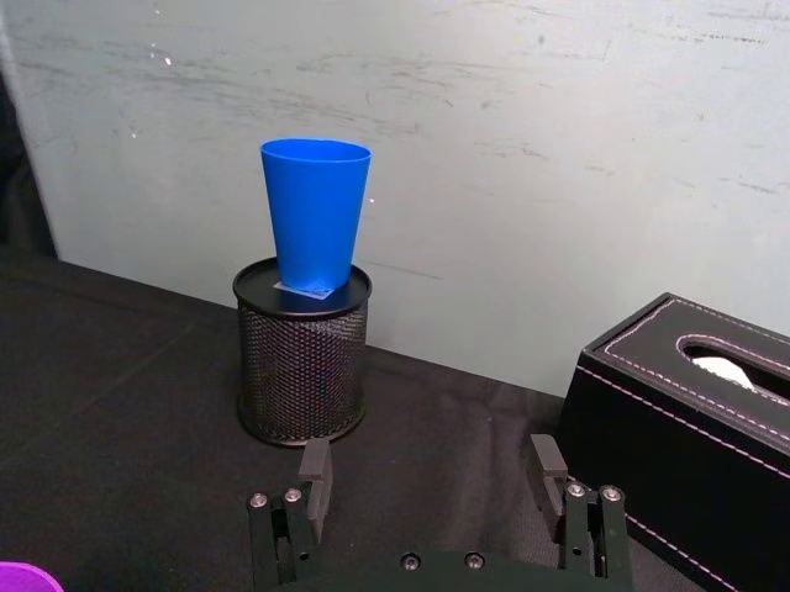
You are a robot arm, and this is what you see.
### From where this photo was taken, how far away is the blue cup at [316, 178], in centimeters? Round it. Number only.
26

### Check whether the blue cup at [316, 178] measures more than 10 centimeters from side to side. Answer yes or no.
no

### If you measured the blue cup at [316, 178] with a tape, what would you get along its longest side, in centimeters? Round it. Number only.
10

